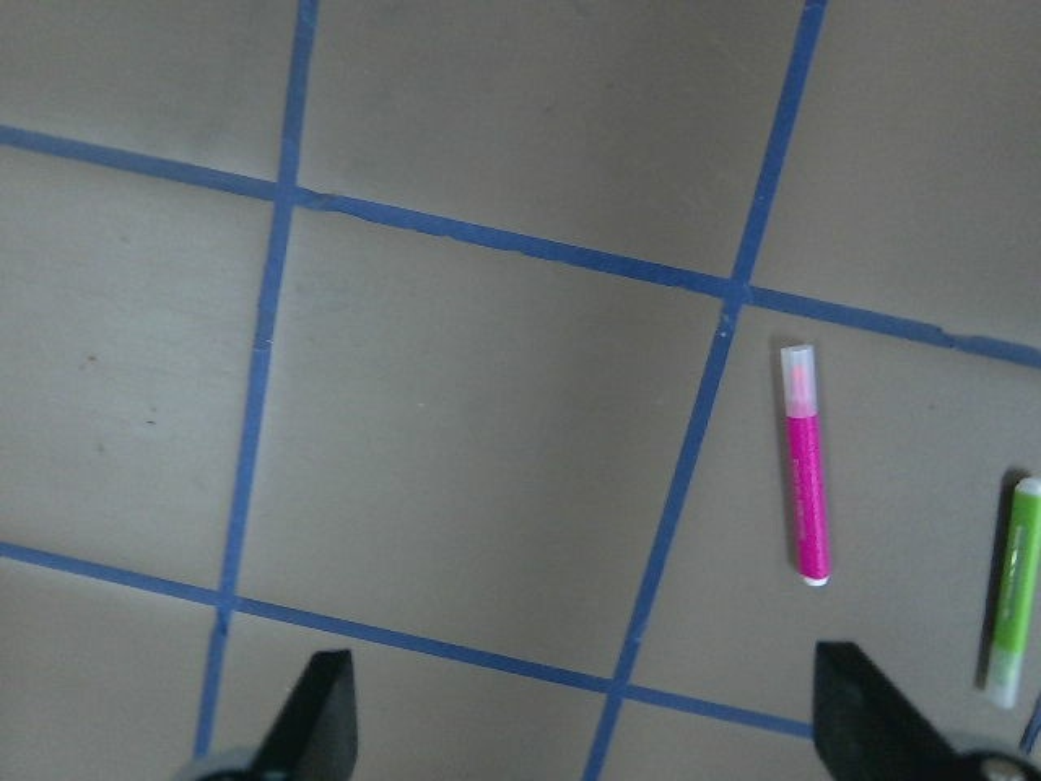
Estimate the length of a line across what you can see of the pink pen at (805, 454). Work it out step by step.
True size ≈ 13.2 cm
Opposite edges: (797, 347), (816, 584)
Apparent size = sqrt((816 - 797)^2 + (584 - 347)^2) = 238 px
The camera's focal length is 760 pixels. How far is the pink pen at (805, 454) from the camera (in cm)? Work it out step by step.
Distance from the camera = focal length * true size / apparent size = 760 * 13.2 / 238 = 42.2 cm
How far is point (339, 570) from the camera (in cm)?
43.8
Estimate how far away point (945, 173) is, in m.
0.367
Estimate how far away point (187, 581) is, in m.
0.445
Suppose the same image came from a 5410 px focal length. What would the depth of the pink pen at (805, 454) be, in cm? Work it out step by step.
Distance from the camera = focal length * true size / apparent size = 5410 * 13.2 / 238 = 300.1 cm
